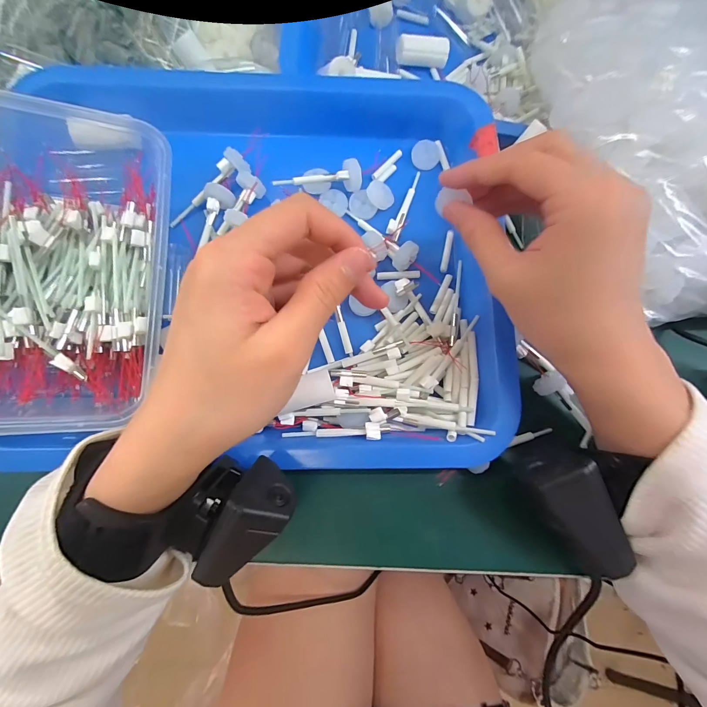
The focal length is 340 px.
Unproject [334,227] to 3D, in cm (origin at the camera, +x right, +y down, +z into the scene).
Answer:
(-0.8, -5.2, 14.1)

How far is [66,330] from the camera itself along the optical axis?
0.18 metres

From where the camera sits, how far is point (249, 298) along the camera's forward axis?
0.409 ft

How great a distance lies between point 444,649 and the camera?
13.64 inches

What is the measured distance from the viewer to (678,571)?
0.550ft

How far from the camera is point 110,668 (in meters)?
0.16

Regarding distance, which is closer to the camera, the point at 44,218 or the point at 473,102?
the point at 44,218

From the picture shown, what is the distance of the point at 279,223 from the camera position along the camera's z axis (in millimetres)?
128

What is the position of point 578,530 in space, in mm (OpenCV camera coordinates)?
(111, 88, 167)

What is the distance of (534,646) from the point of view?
24.06 inches

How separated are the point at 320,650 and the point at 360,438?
266mm

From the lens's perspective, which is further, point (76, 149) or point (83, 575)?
point (76, 149)

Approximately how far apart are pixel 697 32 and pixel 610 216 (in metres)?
0.28

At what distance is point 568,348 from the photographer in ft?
0.54

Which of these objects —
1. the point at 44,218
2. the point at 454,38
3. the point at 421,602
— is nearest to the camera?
the point at 44,218

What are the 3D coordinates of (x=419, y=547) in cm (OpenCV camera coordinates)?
(4.0, 11.8, 20.7)

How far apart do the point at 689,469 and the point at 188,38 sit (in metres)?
0.41

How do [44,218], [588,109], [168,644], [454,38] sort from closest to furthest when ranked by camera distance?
[44,218]
[588,109]
[454,38]
[168,644]

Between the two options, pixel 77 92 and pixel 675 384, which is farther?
pixel 77 92

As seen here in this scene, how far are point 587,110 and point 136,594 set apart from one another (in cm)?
36.4

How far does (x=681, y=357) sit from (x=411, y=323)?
198 millimetres

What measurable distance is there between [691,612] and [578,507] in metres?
0.07

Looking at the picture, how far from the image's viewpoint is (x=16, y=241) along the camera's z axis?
6.86 inches
